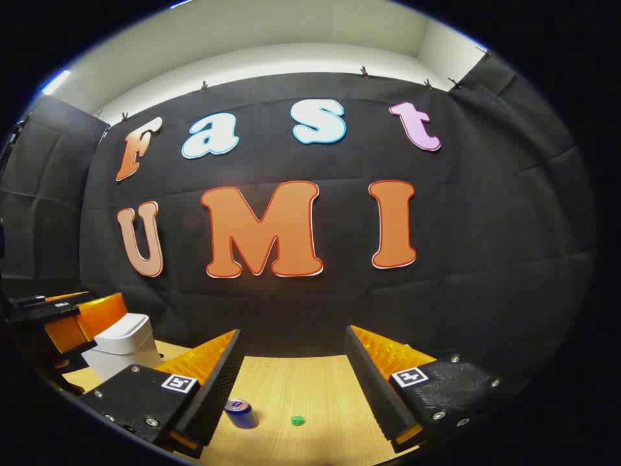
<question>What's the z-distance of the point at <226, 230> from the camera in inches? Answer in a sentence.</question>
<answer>The z-distance from the camera to the point at <226, 230> is 22.8 in.</answer>
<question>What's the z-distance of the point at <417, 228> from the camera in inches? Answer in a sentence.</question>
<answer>The z-distance from the camera to the point at <417, 228> is 23.4 in.</answer>
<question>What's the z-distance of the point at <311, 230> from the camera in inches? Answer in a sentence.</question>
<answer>The z-distance from the camera to the point at <311, 230> is 22.9 in.</answer>
